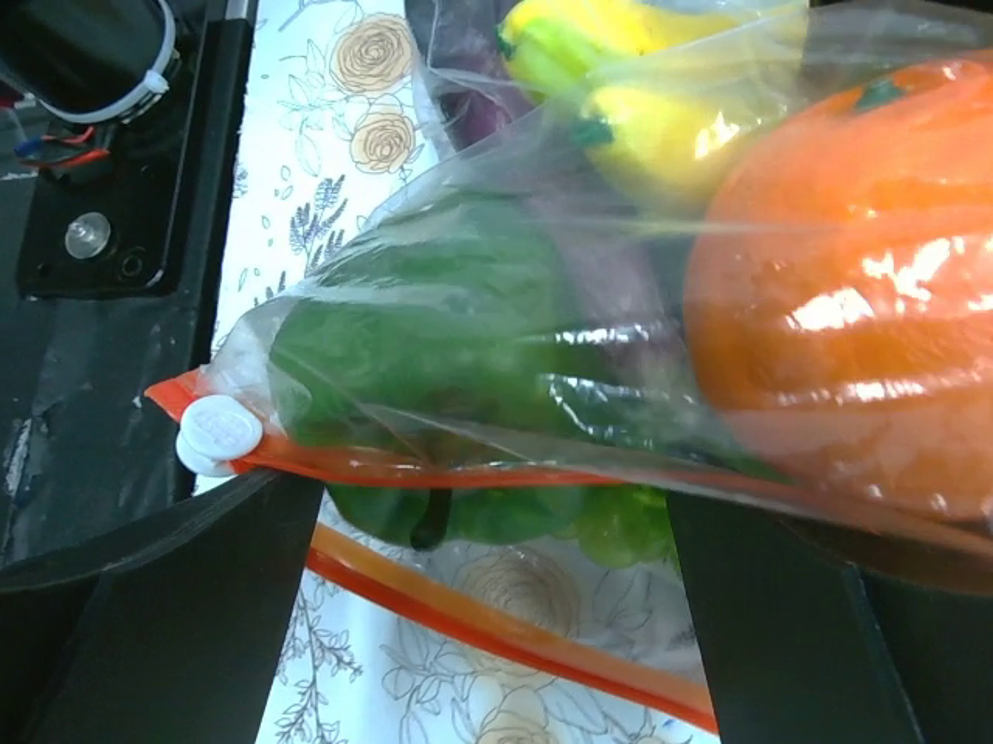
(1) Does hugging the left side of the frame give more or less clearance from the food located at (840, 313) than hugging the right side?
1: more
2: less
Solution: 1
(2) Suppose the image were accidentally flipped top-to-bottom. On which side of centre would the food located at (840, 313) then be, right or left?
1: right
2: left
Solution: 1
